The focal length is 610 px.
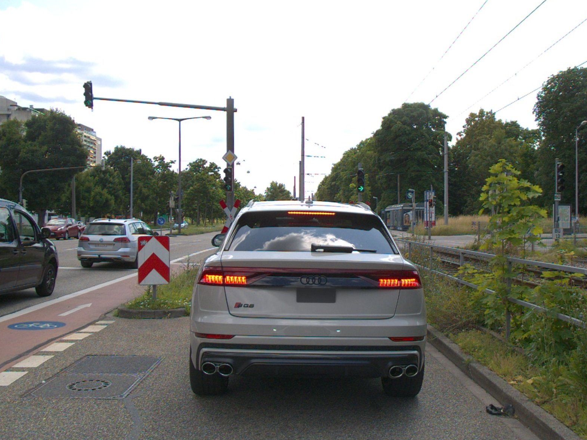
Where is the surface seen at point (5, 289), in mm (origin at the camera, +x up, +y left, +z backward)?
(-1052, 4584, -9826)

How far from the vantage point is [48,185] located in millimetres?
59965

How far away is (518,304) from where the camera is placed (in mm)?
6761

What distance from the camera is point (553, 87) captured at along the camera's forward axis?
7069cm

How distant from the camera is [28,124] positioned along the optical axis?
62.6 m

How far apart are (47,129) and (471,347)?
62.6 m

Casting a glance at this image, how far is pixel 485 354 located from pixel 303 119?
52.5 metres

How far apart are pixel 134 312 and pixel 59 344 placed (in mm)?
2318

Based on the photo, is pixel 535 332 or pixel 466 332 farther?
pixel 466 332

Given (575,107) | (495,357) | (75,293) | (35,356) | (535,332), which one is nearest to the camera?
(535,332)

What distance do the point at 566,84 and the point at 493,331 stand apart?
7281 centimetres

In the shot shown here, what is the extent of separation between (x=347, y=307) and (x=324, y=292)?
256mm

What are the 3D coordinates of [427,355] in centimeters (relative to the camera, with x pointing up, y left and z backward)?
(-97, -100, -449)

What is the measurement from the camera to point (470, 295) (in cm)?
824

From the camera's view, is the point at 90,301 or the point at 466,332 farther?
the point at 90,301

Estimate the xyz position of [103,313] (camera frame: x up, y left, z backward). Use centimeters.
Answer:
(-143, 302, -977)

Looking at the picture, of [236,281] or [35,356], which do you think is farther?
[35,356]

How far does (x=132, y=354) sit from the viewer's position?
6.78m

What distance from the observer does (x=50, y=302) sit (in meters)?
11.0

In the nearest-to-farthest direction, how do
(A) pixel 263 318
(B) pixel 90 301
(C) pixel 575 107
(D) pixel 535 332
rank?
(A) pixel 263 318 < (D) pixel 535 332 < (B) pixel 90 301 < (C) pixel 575 107

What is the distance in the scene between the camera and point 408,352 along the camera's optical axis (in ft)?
14.7

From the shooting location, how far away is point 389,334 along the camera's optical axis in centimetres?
446

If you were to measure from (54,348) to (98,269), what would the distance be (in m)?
11.8
